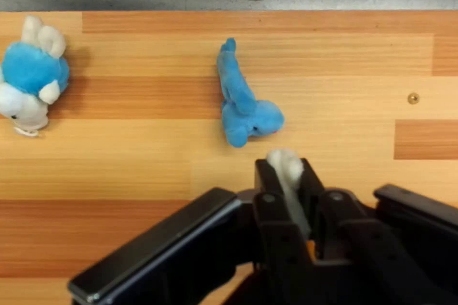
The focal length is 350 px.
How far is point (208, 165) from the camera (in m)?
0.276
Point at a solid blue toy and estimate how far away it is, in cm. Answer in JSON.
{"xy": [241, 99], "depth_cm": 22.0}
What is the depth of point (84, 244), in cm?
28.3
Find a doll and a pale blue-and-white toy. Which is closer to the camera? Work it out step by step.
Doll: pixel (289, 168), depth: about 15.6 cm
Pale blue-and-white toy: pixel (30, 73), depth: about 23.5 cm
Compare the depths: 15.6 < 23.5
Closer: doll
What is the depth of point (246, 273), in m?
0.277
